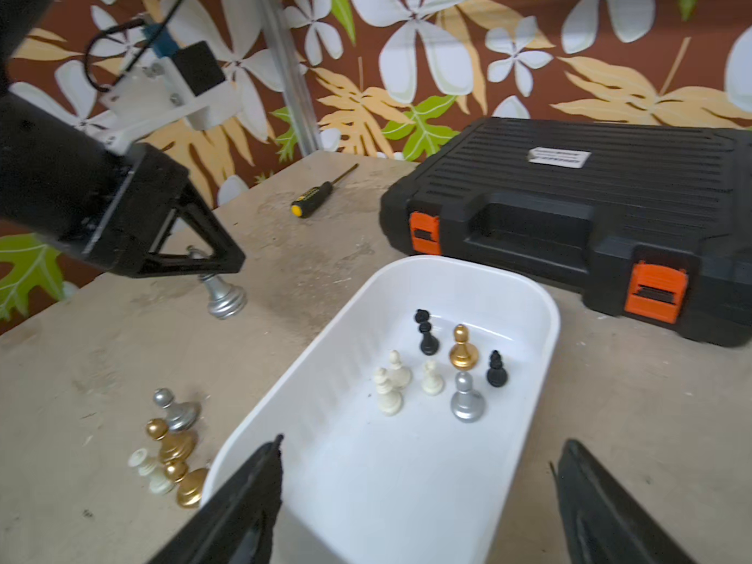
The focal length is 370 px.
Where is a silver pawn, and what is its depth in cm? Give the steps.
Pixel: (182, 413)
Edge pixels: (155, 403), (194, 421)
Span in pixels = √((194 - 155)² + (421 - 403)²) = 43 px
Physical span ≈ 3.5 cm
Depth = focal length · physical span / span in pixels = 370 · 3.5 / 43 = 30.1 cm
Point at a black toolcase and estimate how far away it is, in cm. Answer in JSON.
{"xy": [649, 228], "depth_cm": 30.5}
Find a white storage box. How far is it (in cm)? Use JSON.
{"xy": [395, 486], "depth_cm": 25.4}
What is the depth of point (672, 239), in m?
0.290
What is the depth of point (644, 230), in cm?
30.4
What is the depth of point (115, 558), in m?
0.250
